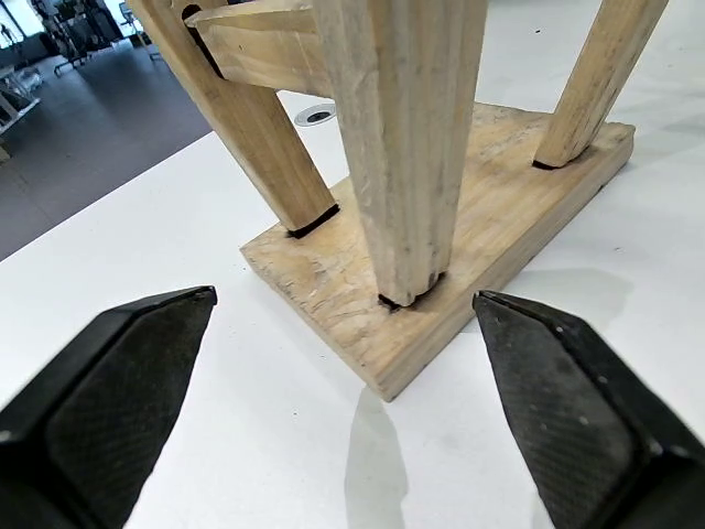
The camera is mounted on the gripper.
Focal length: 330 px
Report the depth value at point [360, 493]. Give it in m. 0.137 m
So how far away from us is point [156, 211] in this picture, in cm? 34.1 cm
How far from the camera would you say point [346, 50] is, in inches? 3.1 in
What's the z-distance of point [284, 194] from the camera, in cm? 20.5 cm
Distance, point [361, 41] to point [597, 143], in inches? 8.2 in
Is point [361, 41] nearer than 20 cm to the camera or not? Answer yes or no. yes
